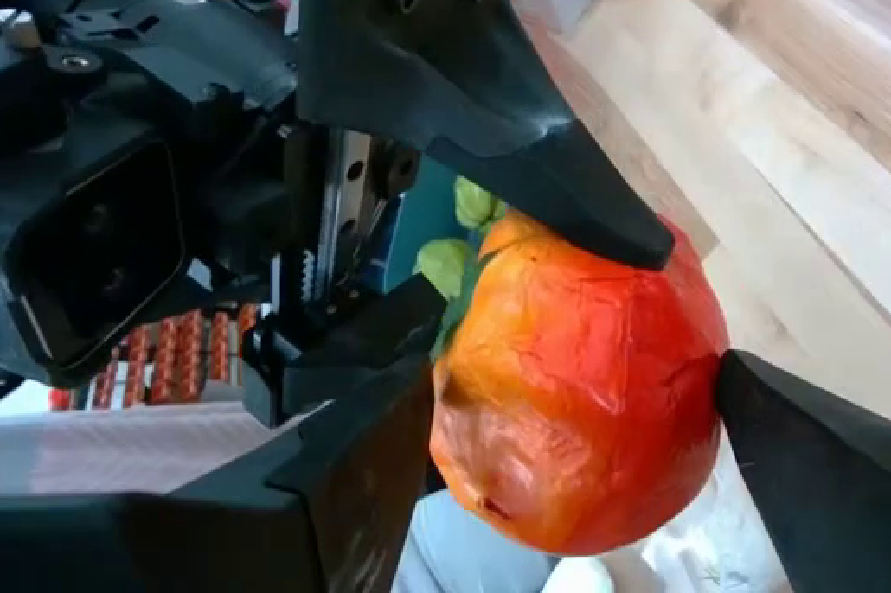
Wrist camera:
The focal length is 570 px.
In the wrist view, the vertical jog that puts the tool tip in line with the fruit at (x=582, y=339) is 11 millimetres up.
